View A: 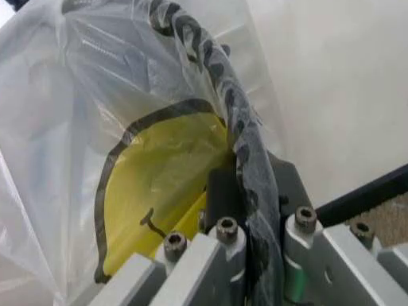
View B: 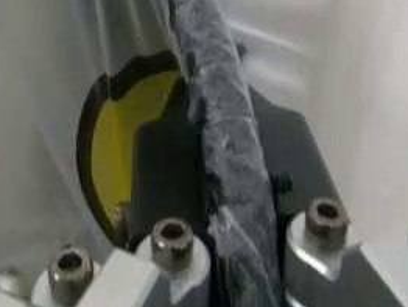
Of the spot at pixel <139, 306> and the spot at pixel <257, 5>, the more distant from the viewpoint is the spot at pixel <257, 5>.
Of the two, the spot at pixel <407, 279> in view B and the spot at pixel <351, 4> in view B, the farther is the spot at pixel <351, 4> in view B.
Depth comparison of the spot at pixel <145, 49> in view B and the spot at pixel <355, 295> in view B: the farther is the spot at pixel <145, 49> in view B.
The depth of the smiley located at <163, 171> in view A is 13.2 cm.
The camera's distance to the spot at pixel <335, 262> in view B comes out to 8.7 cm.
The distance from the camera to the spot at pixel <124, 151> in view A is 13.4 cm.
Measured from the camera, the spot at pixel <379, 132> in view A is 42.5 cm away.
